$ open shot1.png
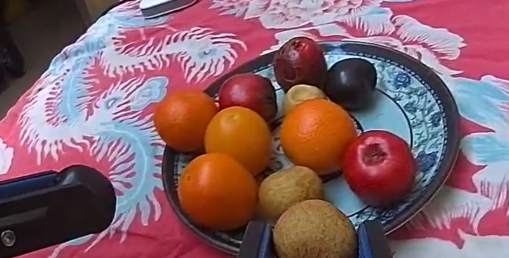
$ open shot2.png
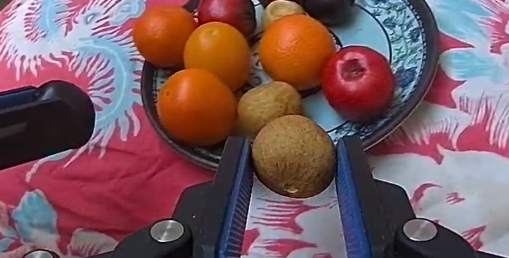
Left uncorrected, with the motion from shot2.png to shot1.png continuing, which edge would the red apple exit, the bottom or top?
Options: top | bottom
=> bottom
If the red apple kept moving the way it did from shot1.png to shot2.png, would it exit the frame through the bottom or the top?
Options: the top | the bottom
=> the top
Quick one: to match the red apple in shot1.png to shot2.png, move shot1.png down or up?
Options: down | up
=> up
